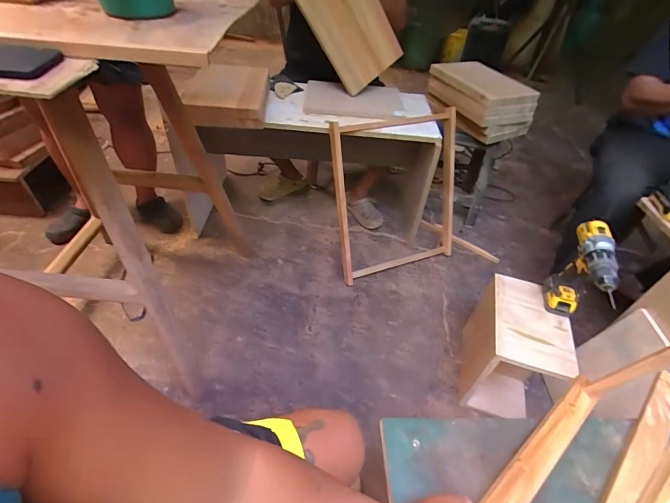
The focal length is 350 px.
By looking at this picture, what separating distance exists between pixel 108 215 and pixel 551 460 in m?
0.855

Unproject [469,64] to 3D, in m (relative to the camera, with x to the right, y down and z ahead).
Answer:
(0.515, -0.717, 1.342)

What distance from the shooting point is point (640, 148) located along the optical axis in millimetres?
994

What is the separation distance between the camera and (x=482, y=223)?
1.638m

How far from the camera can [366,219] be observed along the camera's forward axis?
5.011ft

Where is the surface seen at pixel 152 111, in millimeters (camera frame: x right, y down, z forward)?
(-1110, -849, 2131)

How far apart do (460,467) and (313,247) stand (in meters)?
1.048

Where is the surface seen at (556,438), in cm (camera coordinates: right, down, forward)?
(34.3, 29.0, 54.3)

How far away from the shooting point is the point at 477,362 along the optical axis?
1103 mm

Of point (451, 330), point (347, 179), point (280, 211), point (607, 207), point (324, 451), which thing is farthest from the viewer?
point (347, 179)

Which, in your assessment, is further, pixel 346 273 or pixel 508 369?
pixel 346 273

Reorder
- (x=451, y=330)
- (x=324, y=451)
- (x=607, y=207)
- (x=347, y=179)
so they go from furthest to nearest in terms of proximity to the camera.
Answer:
(x=347, y=179) > (x=451, y=330) > (x=607, y=207) > (x=324, y=451)

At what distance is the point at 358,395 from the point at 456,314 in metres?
0.482

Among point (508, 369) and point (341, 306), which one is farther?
point (341, 306)

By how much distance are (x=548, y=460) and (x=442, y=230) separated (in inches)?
42.66

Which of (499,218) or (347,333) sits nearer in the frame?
(347,333)

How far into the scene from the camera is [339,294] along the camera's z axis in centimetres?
130.6

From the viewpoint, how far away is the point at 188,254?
4.597 ft

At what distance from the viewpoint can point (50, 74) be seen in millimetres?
436

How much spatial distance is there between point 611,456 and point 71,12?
3.891ft

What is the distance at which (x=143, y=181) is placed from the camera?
43.90 inches

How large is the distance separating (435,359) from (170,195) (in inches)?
49.36

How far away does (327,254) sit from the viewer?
1442mm
